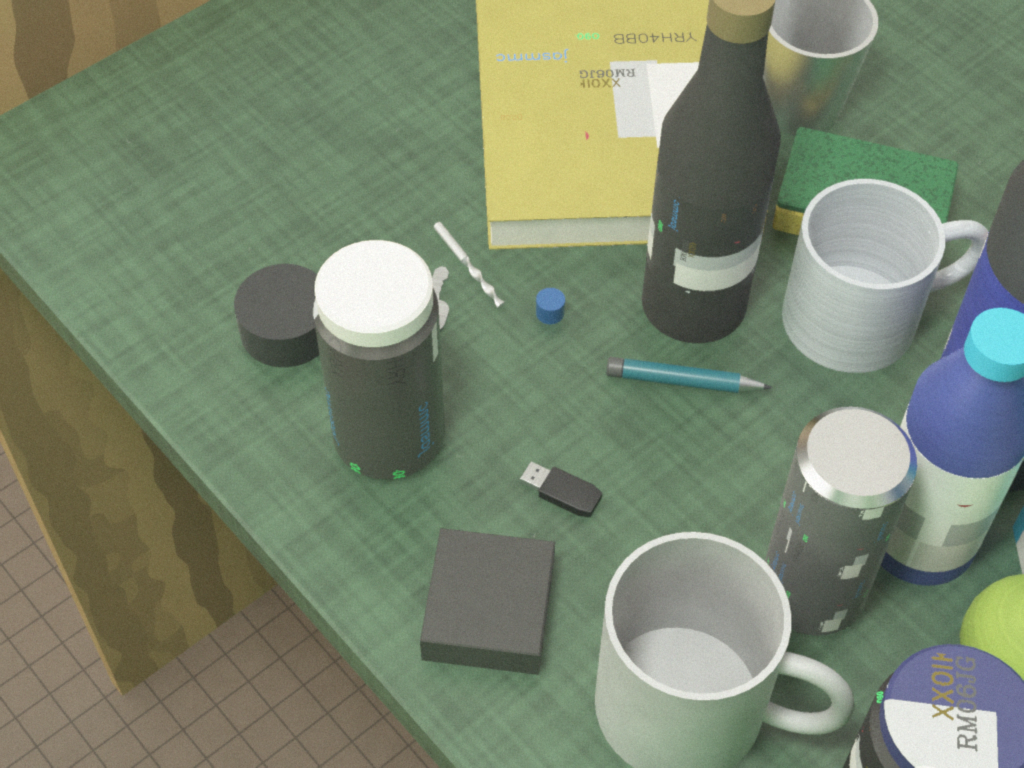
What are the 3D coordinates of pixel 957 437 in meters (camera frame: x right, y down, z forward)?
(0.199, 0.024, 0.739)

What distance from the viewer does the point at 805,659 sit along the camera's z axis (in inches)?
28.66

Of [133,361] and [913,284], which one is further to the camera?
[133,361]

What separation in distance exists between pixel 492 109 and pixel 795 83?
179 mm

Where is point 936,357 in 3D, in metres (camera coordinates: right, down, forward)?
(0.236, -0.015, 0.923)

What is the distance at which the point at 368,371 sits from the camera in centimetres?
78.8

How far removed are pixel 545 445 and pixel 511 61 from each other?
0.263 meters

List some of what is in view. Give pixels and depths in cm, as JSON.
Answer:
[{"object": "can", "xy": [839, 515], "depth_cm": 72.5}, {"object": "bottle", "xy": [713, 181], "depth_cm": 81.6}]

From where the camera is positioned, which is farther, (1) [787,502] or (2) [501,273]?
(2) [501,273]

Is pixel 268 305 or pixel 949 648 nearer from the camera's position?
pixel 949 648

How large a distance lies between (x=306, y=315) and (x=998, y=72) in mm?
471

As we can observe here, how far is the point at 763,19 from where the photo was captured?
2.463 feet

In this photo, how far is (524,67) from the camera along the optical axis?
3.319 feet

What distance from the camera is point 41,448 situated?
1.378 metres

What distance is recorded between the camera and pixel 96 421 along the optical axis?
1405 mm

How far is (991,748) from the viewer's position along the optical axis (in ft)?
2.211

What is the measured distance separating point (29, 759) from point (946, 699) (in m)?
1.257

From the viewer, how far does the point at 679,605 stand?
0.804 metres
